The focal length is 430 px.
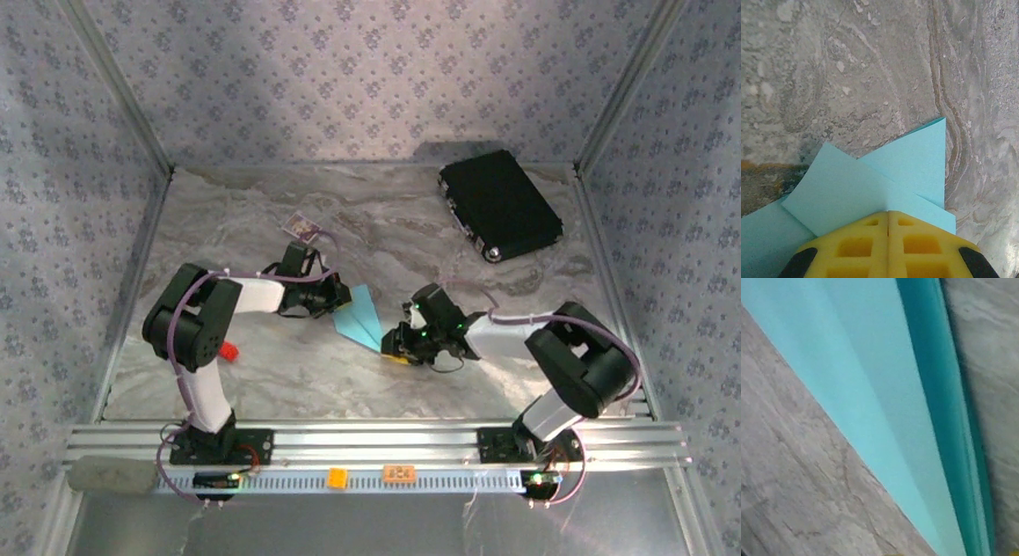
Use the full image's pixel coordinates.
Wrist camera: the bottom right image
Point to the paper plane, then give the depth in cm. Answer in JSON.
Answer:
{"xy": [822, 292], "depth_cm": 11.5}

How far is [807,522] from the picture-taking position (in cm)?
19.7

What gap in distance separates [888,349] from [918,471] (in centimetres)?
3.0

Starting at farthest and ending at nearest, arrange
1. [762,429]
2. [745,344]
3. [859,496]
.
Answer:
[762,429]
[745,344]
[859,496]

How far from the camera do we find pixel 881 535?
14.0 cm

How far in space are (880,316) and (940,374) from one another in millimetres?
21

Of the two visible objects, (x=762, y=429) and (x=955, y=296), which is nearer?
(x=955, y=296)

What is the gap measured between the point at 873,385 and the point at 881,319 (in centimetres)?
1.9

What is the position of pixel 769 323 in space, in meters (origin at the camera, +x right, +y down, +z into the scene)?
(-0.037, -0.032, 0.153)

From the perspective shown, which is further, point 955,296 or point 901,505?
point 901,505

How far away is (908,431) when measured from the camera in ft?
0.336

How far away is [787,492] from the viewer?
205 mm

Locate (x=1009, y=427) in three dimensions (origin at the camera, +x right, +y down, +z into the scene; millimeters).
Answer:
(25, 2, 78)

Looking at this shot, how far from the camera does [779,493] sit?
0.707 feet

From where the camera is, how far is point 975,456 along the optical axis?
85 mm

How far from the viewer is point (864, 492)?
13.9 cm

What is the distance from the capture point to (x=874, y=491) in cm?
13.3
